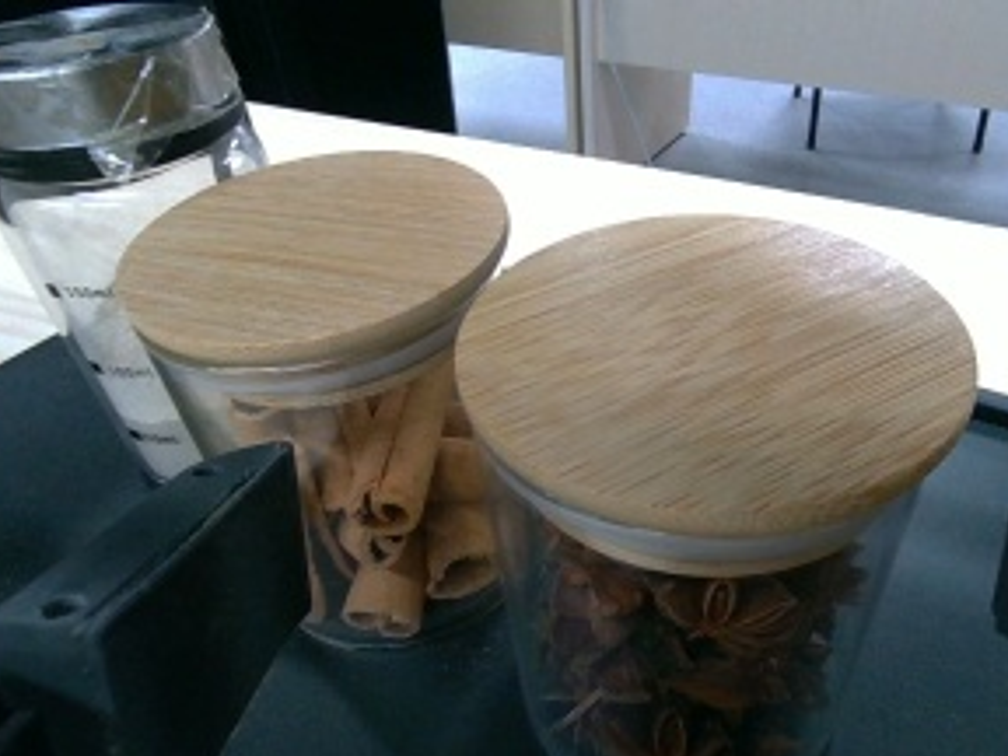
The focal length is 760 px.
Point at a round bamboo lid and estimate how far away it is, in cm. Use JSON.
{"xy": [327, 253], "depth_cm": 12.6}
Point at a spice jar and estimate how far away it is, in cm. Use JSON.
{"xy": [719, 365], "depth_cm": 10.1}
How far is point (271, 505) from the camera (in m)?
0.082
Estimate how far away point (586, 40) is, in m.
1.617
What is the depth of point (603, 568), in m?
0.094
